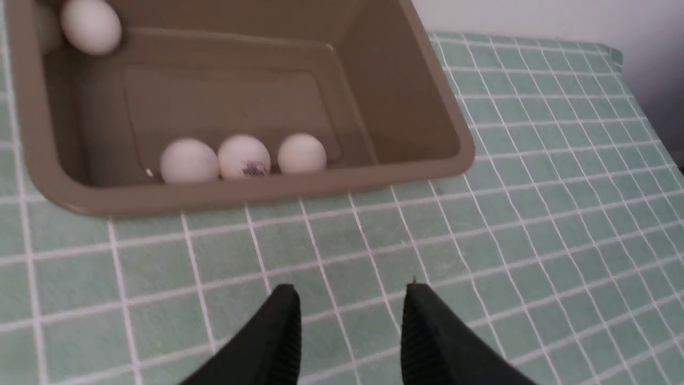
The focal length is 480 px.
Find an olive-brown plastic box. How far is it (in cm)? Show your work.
Position in the image: (342, 184)
Opposite edges: (18, 108), (459, 108)
Size in pixels = 459 - 18 = 441 px
Real size ≈ 29.5 cm
Depth = focal length * real size / size in pixels = 480 * 29.5 / 441 = 32.1 cm
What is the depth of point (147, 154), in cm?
35.7
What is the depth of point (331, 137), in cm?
44.8
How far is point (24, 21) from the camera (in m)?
0.261
